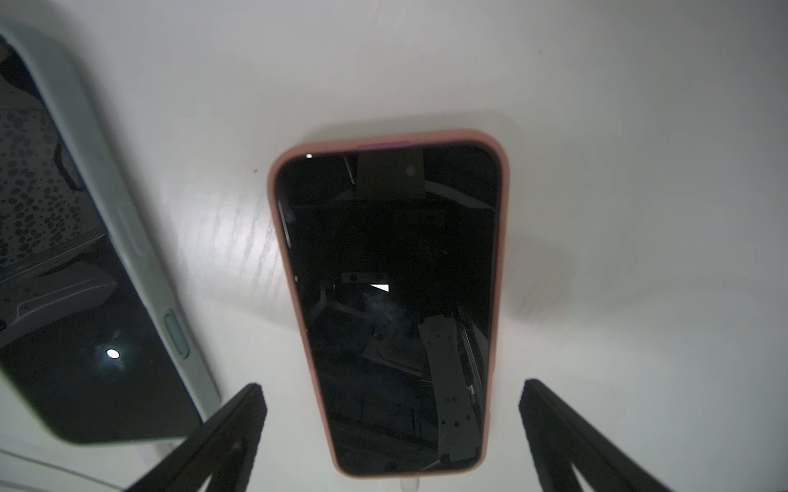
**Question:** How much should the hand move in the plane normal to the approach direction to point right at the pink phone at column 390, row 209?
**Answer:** Left 0.1 cm, up 5.6 cm.

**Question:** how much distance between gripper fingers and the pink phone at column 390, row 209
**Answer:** Around 6.0 cm.

